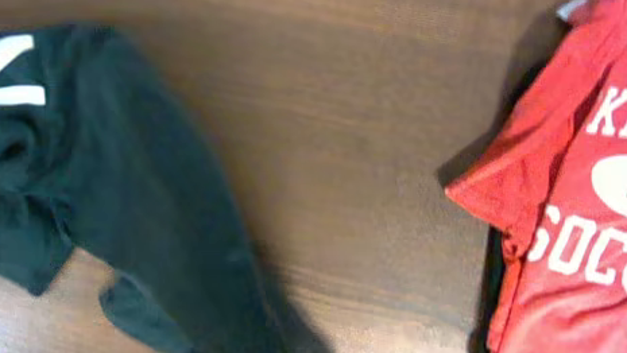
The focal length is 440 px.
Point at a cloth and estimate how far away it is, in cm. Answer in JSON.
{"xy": [27, 120], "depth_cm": 38.2}
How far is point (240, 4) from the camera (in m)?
0.436
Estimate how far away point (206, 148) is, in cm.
41.6
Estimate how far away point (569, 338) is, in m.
0.385
